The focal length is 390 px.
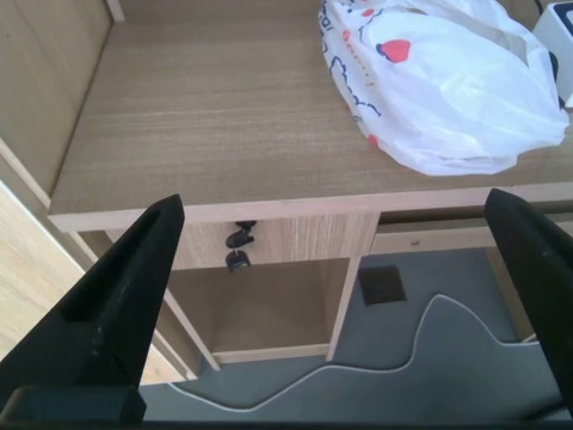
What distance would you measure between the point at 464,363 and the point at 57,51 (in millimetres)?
1056

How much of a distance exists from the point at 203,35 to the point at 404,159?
1.112 feet

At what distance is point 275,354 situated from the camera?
940 mm

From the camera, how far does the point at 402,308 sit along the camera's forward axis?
1076 millimetres

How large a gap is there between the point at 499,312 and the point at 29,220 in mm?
1108

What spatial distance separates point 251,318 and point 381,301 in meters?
0.373

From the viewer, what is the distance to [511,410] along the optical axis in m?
0.943

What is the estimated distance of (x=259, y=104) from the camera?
1.514 ft

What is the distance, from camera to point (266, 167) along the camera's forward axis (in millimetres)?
404

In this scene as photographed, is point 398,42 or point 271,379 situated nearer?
point 398,42

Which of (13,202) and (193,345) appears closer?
(13,202)

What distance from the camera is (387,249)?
504 millimetres

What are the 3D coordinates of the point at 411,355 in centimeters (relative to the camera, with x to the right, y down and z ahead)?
(32.2, 36.2, 101.0)

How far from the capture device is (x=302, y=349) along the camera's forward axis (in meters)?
0.921

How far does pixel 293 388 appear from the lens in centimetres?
97.0

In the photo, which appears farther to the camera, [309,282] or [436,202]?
[309,282]

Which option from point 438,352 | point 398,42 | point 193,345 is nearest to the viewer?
point 398,42

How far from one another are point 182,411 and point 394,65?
91.5 centimetres

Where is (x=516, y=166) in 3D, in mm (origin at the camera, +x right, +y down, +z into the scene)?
(234, -49, 400)

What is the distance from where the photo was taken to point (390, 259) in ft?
3.797

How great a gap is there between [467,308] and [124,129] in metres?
0.989

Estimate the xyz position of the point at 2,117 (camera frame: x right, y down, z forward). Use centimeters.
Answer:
(-23.1, -7.9, 33.1)

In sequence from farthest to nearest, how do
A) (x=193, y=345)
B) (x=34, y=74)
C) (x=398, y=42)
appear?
(x=193, y=345) > (x=34, y=74) > (x=398, y=42)
